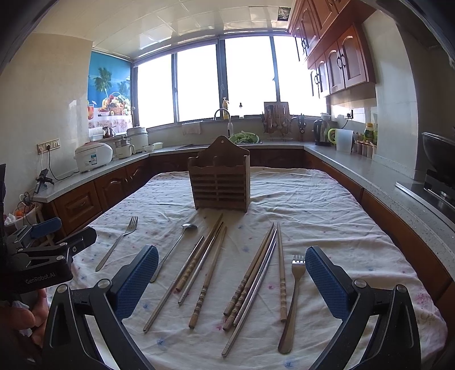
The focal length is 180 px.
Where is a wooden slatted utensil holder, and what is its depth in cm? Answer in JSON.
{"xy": [220, 179], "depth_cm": 42.1}
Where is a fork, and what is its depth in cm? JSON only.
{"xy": [118, 242], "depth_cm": 32.1}
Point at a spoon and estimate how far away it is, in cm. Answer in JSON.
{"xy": [189, 226], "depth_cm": 37.1}
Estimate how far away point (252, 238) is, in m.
0.331
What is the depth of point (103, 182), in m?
1.015
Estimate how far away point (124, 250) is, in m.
0.298
